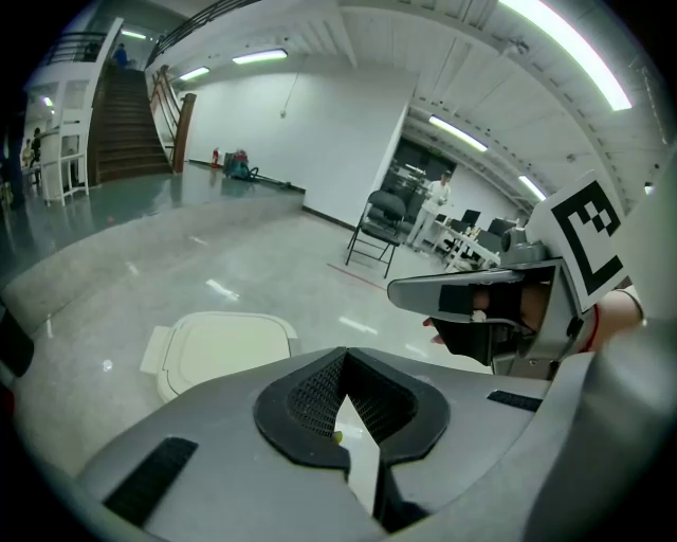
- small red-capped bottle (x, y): No small red-capped bottle in view.
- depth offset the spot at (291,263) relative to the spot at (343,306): 21 cm.
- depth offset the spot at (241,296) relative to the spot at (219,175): -134 cm.
